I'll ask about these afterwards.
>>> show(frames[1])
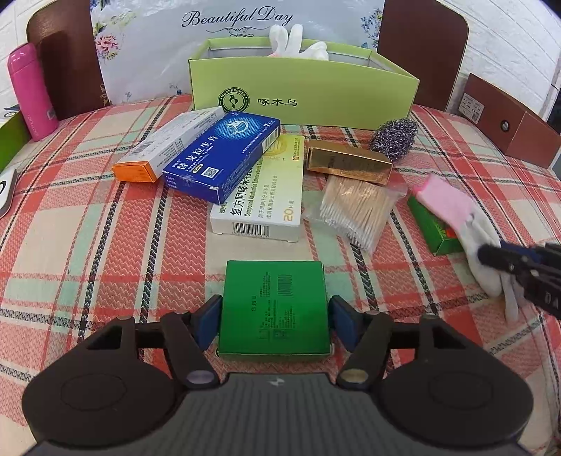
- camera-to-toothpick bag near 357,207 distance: 207 mm
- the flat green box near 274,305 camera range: 135 mm
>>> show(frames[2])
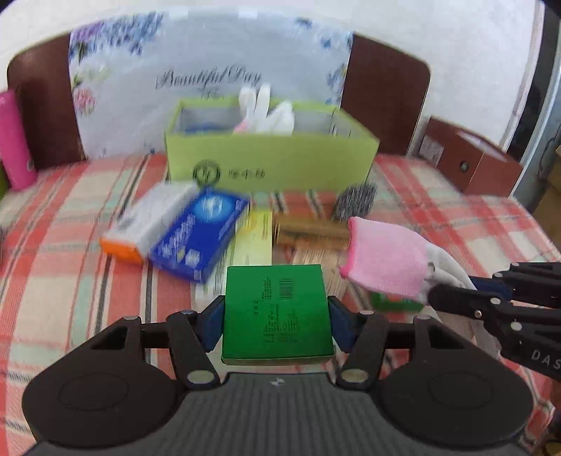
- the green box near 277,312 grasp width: 54 mm
